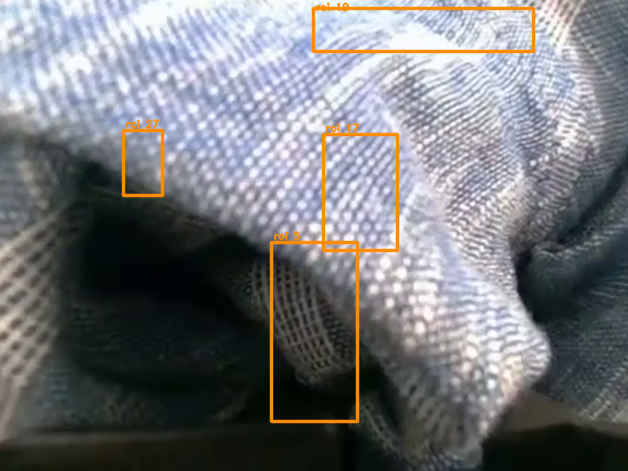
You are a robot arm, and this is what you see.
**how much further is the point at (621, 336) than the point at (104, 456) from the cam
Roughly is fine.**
2 in

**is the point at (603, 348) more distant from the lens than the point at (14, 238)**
yes

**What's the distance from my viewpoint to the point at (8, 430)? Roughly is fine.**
3 in

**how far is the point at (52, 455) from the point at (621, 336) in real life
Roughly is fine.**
4 in

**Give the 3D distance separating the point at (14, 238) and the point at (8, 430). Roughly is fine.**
1 in

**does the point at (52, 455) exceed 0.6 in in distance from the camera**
yes

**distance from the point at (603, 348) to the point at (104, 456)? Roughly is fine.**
3 in

